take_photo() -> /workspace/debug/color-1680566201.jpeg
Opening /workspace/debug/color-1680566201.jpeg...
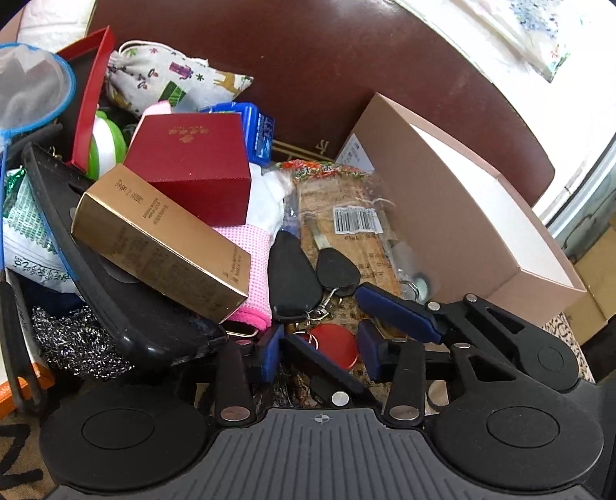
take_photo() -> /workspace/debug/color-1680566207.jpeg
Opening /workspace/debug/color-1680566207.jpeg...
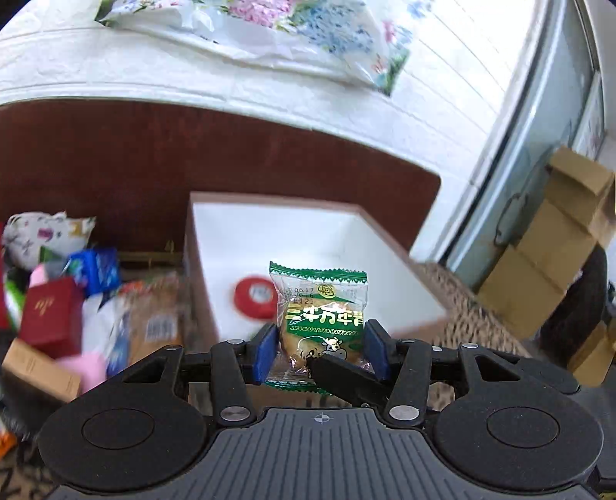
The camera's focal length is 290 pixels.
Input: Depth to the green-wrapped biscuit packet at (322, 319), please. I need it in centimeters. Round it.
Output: 13 centimetres
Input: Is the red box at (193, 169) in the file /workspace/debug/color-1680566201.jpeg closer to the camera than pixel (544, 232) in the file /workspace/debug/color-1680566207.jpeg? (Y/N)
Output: Y
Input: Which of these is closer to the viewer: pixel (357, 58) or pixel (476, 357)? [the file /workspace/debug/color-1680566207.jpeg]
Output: Pixel (476, 357)
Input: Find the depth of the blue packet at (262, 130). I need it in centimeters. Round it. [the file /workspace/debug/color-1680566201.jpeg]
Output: 23 centimetres
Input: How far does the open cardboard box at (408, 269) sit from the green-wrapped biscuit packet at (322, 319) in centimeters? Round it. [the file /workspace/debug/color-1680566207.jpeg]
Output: 31 centimetres
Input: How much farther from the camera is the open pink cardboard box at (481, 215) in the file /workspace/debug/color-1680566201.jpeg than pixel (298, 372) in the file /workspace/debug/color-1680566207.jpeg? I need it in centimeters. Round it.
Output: 3 centimetres
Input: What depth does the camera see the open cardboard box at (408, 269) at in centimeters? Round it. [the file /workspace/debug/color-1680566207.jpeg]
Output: 41 centimetres
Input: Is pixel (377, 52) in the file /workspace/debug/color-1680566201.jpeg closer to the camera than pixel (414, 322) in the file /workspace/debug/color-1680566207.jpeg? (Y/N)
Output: Y
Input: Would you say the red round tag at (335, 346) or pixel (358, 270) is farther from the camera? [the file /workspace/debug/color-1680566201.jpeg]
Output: Pixel (358, 270)
